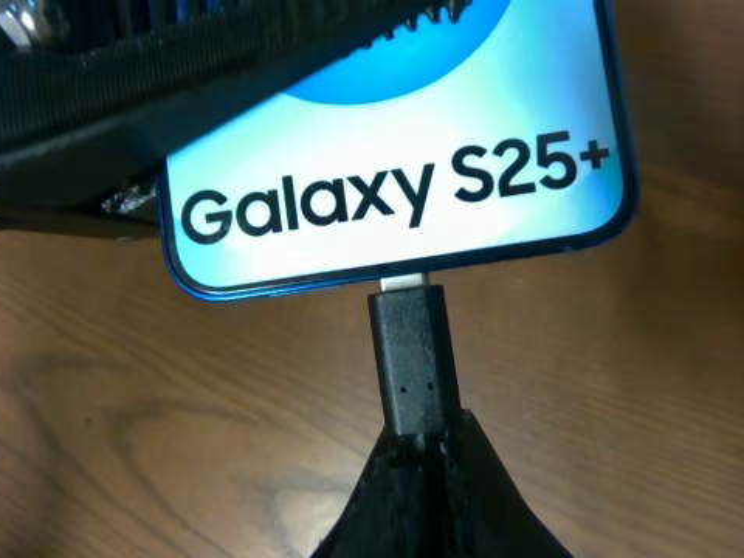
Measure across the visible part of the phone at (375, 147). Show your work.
True size ≈ 7.2 cm
Opposite edges: (166, 179), (623, 110)
Apparent size = sqrt((623 - 166)^2 + (179 - 110)^2) = 462 px
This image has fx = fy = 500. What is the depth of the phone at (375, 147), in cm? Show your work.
Distance from the camera = focal length * true size / apparent size = 500 * 7.2 / 462 = 7.8 cm
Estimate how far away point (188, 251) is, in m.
0.079
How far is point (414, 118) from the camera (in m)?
0.077
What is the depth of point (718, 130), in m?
0.285
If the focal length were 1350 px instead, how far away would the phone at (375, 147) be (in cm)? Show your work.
Distance from the camera = focal length * true size / apparent size = 1350 * 7.2 / 462 = 21.0 cm
